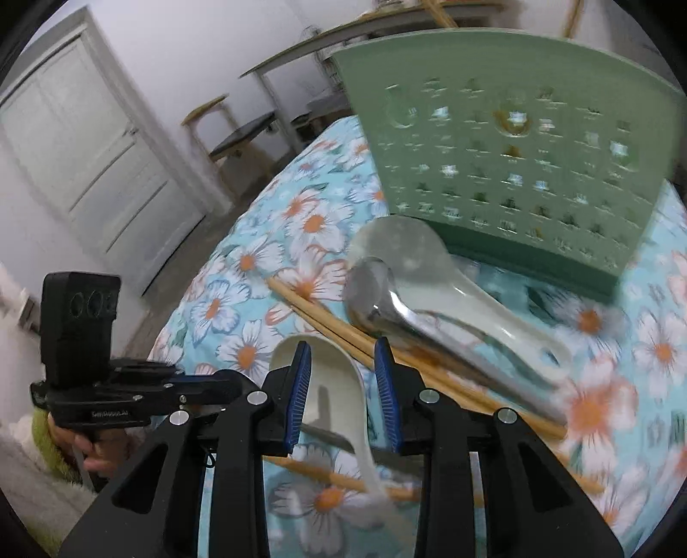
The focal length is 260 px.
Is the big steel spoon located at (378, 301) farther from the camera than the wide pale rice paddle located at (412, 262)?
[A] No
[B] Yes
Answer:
A
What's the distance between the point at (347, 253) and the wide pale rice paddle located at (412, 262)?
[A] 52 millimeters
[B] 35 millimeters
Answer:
A
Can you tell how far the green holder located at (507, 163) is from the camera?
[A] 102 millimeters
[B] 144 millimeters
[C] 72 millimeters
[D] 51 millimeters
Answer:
A
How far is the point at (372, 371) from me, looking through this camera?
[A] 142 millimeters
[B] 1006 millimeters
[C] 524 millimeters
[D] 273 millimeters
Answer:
A
